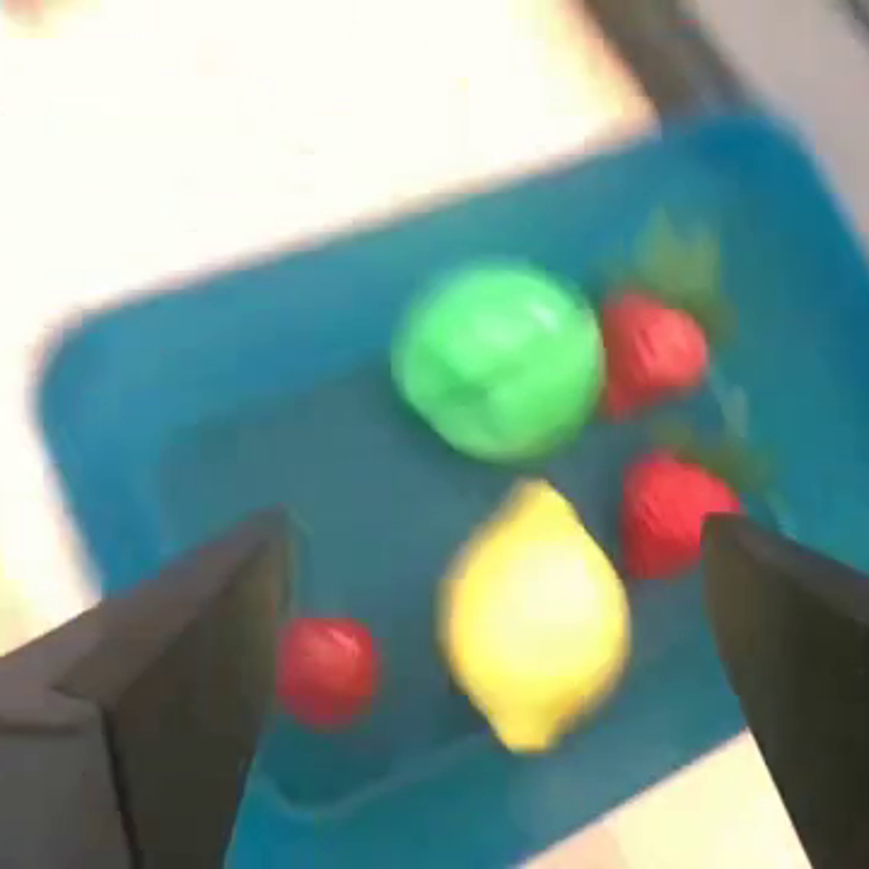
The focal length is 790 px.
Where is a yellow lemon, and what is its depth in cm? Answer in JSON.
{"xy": [532, 614], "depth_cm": 17.1}
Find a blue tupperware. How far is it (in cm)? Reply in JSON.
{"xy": [119, 435], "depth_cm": 19.3}
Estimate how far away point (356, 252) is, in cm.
17.9
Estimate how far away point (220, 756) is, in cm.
7.8
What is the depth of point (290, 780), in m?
0.194
